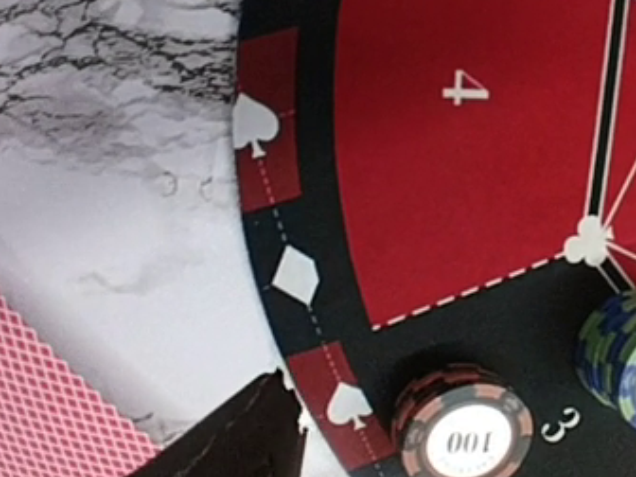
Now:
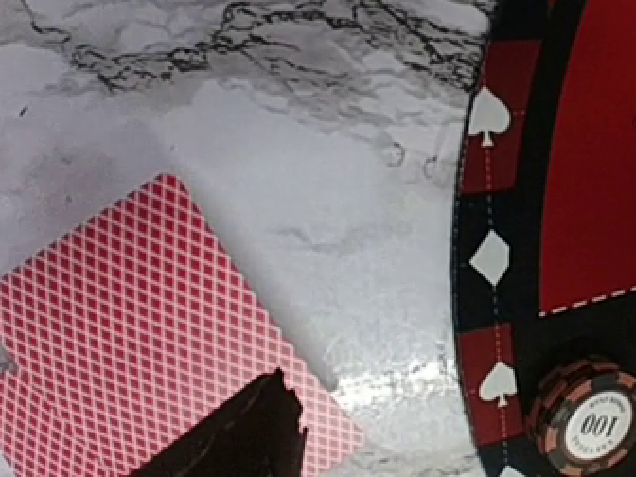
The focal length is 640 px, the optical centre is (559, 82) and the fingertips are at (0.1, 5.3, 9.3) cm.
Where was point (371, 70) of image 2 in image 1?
[124, 103]
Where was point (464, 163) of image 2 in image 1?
[238, 180]
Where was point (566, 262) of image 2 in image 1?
[392, 266]
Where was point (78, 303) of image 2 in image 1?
out of view
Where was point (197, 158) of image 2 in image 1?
out of view
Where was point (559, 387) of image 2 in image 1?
[408, 405]
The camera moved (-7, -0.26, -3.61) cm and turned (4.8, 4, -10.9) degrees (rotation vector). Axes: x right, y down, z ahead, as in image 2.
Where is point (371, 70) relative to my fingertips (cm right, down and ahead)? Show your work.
Match in image 1: (124, 103)
Lens distortion: too large to triangulate
Depth by eye ≈ 16.5 cm
Right of the camera ≈ -5.0 cm
Down from the camera ≈ -0.3 cm
From the fingertips = (right, down, depth) - fingertips = (-5.0, -0.3, 16.5) - (0.1, 5.3, 9.3) = (-5.1, -5.6, 7.2) cm
Between the fingers? no
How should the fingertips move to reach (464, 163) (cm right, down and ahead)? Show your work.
Match in image 1: (238, 180)
Lens distortion: too large to triangulate
Depth by eye ≈ 17.6 cm
Right of the camera = (x - centre x) · depth / focal length = (464 - 559) · 17.6 / 640 = -2.6 cm
Down from the camera = (y - centre y) · depth / focal length = (163 - 82) · 17.6 / 640 = 2.2 cm
From the fingertips = (right, down, depth) - fingertips = (-2.6, 2.2, 17.6) - (0.1, 5.3, 9.3) = (-2.7, -3.1, 8.3) cm
Between the fingers? no
